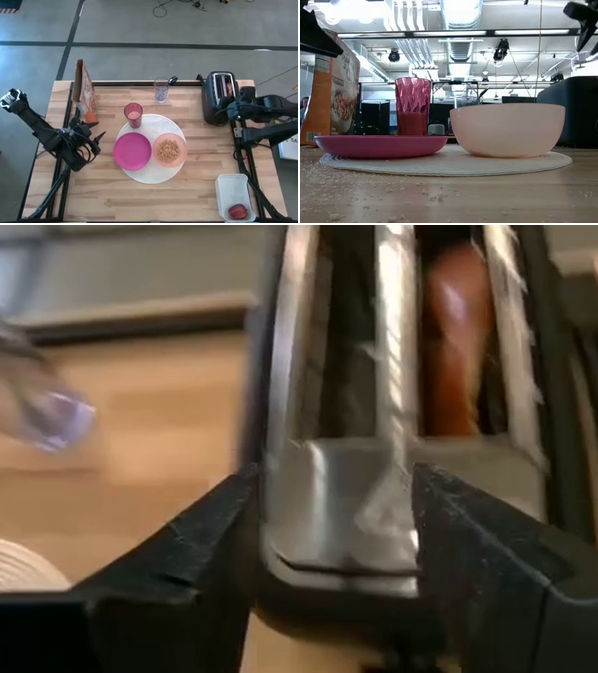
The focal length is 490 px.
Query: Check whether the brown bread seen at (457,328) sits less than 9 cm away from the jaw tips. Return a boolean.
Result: False
